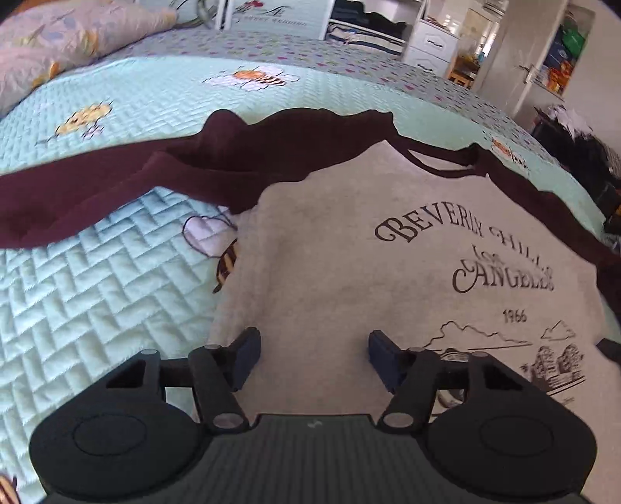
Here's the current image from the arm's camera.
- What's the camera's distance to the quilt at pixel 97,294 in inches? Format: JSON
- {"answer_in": 5.8}
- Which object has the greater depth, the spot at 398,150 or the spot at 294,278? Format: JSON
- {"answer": "spot at 398,150"}
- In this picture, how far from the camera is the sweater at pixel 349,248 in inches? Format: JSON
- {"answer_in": 7.6}
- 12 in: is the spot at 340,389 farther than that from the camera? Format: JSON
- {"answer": false}
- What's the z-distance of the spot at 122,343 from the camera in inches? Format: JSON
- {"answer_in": 5.3}
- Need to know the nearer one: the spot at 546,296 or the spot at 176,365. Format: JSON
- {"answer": "spot at 176,365"}
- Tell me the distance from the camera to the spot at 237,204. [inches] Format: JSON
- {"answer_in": 7.8}
